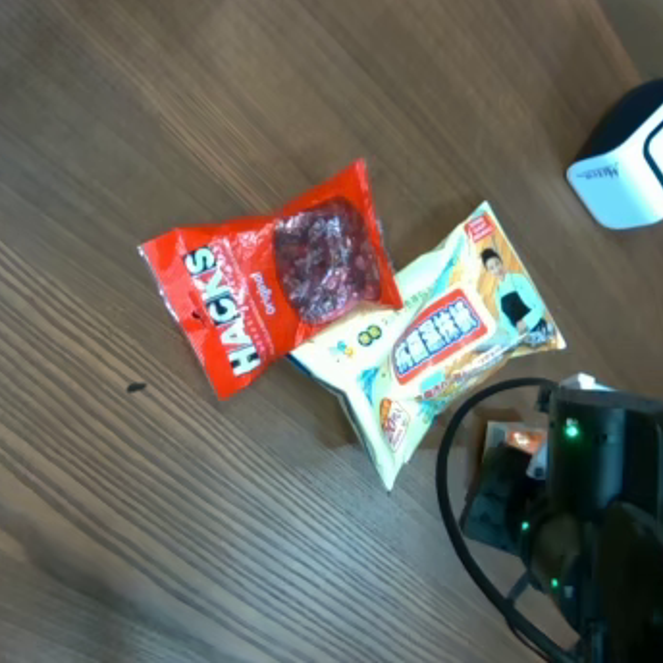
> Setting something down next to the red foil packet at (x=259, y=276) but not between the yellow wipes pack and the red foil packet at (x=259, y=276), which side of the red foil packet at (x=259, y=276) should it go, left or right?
left
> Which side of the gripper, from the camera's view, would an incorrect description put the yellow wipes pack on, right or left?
left
